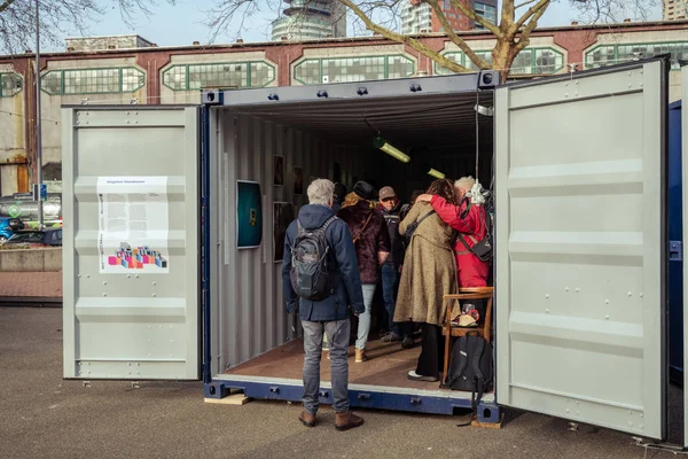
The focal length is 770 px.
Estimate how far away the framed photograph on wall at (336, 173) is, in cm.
1050.8
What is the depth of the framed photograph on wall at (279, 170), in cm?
826.2
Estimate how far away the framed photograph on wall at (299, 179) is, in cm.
892.6
